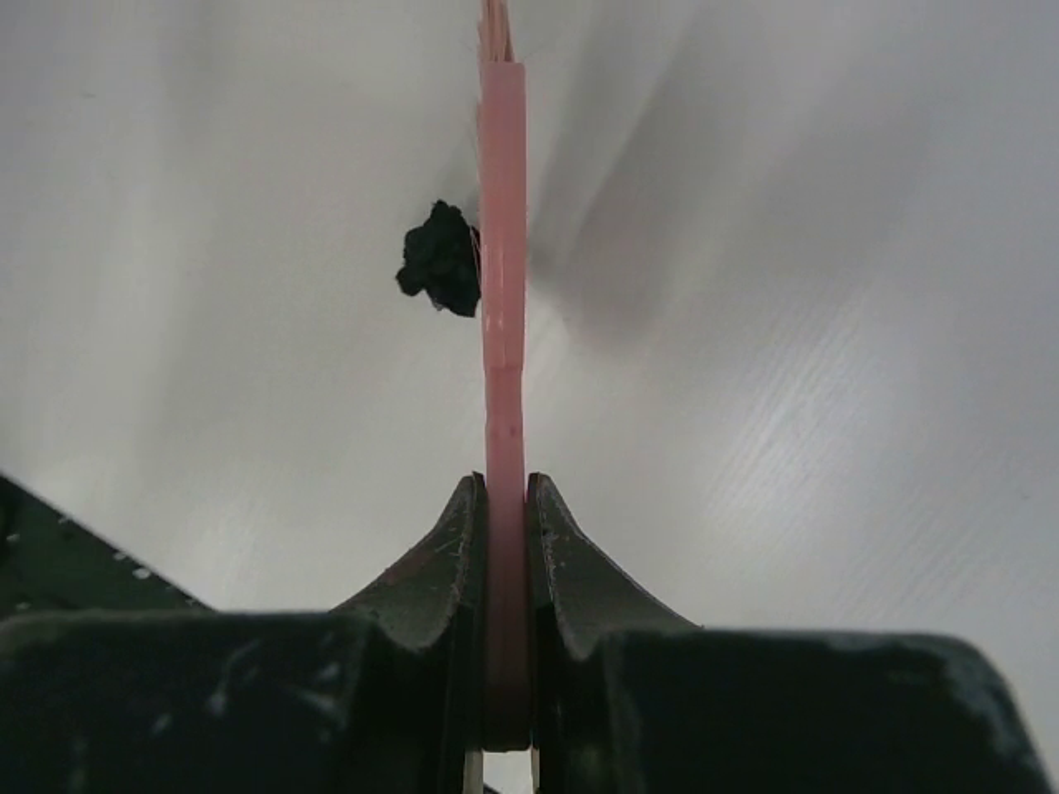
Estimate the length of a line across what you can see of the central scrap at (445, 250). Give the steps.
Actual size ≈ 4.6 cm
Endpoints: (434, 305), (455, 207)
Size in the image = sqrt((455 - 434)^2 + (305 - 207)^2) = 100 px
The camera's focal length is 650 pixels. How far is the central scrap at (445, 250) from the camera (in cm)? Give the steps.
Distance from the camera = focal length * actual size / size in the image = 650 * 4.6 / 100 = 29.9 cm
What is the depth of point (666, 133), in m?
0.270
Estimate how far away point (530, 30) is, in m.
0.272
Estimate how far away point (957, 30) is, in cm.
23.7
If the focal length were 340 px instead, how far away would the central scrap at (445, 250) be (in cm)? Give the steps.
Distance from the camera = focal length * actual size / size in the image = 340 * 4.6 / 100 = 15.6 cm
